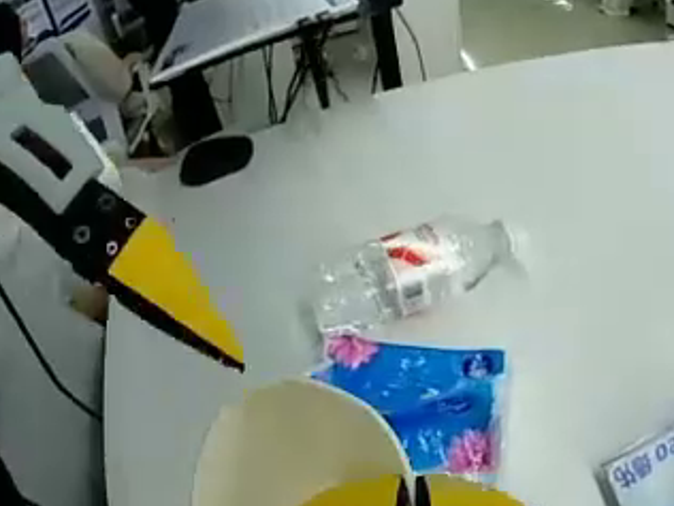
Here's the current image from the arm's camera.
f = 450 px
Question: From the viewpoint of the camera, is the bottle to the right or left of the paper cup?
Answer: right

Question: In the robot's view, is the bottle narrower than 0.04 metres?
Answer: no

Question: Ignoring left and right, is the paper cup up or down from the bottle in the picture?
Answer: down

